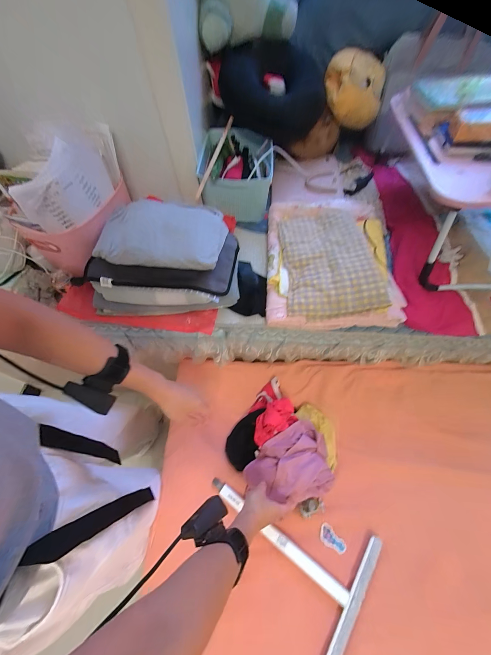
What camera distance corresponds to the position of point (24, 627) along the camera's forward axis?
27.7cm

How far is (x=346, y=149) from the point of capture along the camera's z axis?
3.179ft

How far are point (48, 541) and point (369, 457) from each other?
0.69 metres

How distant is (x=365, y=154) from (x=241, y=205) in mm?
546

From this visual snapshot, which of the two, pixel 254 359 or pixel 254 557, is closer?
pixel 254 557

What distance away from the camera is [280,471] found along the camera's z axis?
57.1 cm

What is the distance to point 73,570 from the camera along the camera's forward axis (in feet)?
1.05

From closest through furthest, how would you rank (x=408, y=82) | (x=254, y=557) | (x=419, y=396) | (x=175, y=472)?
(x=254, y=557), (x=175, y=472), (x=419, y=396), (x=408, y=82)

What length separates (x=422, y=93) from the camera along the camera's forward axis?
2.217ft

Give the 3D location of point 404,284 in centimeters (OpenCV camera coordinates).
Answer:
(44.5, -11.9, 69.3)

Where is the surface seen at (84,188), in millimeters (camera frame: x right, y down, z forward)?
(-392, -340, 605)

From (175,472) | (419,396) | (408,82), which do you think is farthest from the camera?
(408,82)

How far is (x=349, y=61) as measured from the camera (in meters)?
0.76

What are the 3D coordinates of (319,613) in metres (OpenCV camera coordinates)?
(0.153, 0.595, 0.516)

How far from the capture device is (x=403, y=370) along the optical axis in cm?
77.7

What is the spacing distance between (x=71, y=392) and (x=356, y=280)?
2.058ft

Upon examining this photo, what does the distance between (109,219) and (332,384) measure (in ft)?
2.64

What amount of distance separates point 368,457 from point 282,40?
127.0 cm

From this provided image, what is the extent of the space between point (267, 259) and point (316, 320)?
26.2 cm

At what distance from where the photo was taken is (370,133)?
926 millimetres

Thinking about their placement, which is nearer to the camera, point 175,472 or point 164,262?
point 164,262

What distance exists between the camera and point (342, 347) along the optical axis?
73.3 cm

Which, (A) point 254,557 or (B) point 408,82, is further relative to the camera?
(B) point 408,82
